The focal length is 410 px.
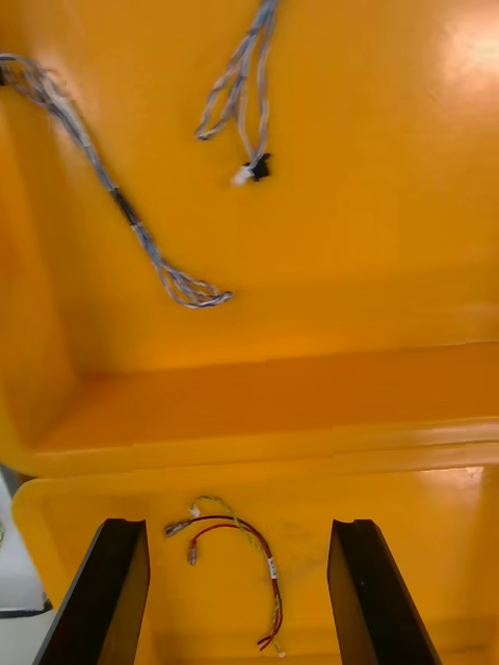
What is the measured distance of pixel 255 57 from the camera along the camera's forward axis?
7.26 inches

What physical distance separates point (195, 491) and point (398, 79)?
0.896 feet

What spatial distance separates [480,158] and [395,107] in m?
0.051

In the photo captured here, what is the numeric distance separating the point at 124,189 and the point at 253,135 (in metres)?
0.070

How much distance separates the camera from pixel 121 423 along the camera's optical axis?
21.2 centimetres

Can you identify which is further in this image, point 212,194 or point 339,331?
point 339,331

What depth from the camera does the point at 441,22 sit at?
7.08 inches

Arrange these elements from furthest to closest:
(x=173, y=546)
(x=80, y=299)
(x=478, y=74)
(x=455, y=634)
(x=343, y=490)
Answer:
(x=455, y=634) → (x=173, y=546) → (x=343, y=490) → (x=80, y=299) → (x=478, y=74)

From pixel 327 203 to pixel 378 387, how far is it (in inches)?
3.95

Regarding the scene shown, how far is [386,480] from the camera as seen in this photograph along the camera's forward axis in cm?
28.7

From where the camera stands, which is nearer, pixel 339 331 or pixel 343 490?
pixel 339 331

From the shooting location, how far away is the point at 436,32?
0.181 m

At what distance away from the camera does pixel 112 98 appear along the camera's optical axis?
19.1cm

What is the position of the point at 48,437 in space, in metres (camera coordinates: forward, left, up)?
(0.206, 0.097, -0.053)

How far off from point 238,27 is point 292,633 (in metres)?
0.439

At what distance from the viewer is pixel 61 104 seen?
0.187 meters

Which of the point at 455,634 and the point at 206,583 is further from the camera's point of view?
the point at 455,634

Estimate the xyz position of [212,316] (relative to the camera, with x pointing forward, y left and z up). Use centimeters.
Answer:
(23.6, 1.6, 0.9)

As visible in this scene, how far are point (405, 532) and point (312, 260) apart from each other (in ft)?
0.741

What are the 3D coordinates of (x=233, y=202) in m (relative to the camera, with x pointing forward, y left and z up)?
(0.210, 0.004, 0.067)

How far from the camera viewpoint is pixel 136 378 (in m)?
0.249

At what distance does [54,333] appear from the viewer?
23.5 centimetres

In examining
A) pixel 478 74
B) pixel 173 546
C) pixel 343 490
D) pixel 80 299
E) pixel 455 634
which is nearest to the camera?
pixel 478 74
